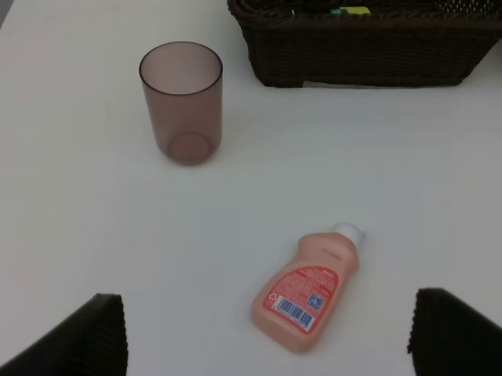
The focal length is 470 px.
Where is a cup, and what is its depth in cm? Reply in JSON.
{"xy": [181, 101], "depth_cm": 38.3}
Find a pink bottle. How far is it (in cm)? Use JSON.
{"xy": [308, 288], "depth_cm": 36.3}
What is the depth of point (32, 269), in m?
0.394
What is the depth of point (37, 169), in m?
0.452
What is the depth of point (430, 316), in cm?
11.1
